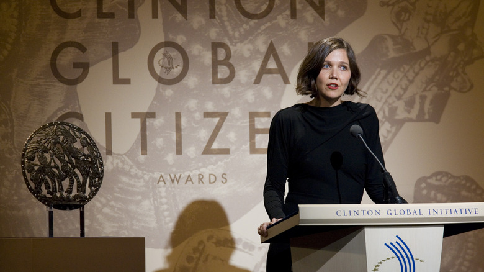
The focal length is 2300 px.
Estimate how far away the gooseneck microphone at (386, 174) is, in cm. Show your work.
Edges: (352, 125), (398, 203)
True size parallel to the image plane ≈ 32.5 cm
Size in pixels = √((398 - 352)² + (203 - 125)²) = 91 px
Distance = focal length × true size / size in pixels = 2300 × 32.5 / 91 = 821.4 cm
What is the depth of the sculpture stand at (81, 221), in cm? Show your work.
Edges: (47, 221), (84, 221)
True size parallel to the image plane ≈ 14.8 cm
Size in pixels = 84 - 47 = 37 px
Distance = focal length × true size / size in pixels = 2300 × 14.8 / 37 = 920.0 cm
